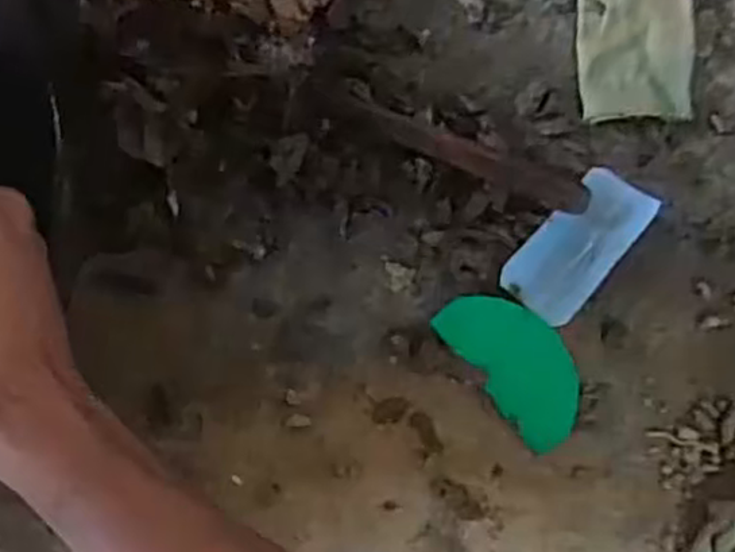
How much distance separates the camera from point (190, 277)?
47.5 centimetres

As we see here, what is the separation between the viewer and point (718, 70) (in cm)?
48.0

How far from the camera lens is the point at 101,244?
462 millimetres

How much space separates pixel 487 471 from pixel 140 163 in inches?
9.06

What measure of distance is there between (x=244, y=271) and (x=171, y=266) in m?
0.038

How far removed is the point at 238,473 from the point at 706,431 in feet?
0.745

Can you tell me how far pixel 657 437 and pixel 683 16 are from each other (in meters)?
0.203

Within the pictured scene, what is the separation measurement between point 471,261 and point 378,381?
7.6 centimetres

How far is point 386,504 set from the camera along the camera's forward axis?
47.7 centimetres

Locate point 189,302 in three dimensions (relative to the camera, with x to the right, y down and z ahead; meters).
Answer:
(-0.092, 0.014, 0.476)

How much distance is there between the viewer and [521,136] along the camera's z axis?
0.474m

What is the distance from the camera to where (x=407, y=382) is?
478 mm

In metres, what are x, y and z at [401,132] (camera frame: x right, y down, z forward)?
(0.016, -0.070, 0.463)

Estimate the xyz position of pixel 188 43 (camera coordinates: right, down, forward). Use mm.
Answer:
(-88, -114, 450)

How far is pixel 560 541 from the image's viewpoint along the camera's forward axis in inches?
18.65

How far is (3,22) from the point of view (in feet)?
1.310

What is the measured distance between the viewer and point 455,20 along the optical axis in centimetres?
48.1

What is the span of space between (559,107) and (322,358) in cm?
17.1
